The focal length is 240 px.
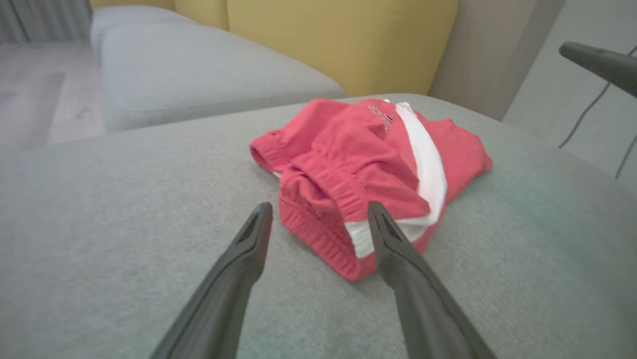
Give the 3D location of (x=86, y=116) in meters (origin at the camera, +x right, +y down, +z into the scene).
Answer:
(-1.047, -0.335, 1.049)

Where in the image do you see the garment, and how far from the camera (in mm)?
(349,149), 161 mm

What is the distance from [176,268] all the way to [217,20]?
5.447 feet

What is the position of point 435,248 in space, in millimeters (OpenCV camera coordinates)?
(90, 44, 186)

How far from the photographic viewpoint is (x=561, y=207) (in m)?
0.27

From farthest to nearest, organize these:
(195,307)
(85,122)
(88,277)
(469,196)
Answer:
(85,122) > (469,196) > (88,277) > (195,307)

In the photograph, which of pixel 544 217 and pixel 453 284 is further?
pixel 544 217

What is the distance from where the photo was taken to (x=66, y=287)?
124 mm

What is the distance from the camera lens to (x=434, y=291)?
0.215ft

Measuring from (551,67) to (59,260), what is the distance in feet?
3.96

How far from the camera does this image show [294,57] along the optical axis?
893mm

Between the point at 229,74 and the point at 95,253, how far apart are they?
516mm

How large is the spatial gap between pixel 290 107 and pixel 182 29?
3.055 ft

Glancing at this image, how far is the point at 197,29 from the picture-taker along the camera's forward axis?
1.01 m

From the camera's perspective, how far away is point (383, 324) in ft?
0.46

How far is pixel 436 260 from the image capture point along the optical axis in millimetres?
177

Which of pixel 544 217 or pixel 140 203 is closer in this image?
pixel 140 203

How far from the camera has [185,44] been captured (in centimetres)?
70.5
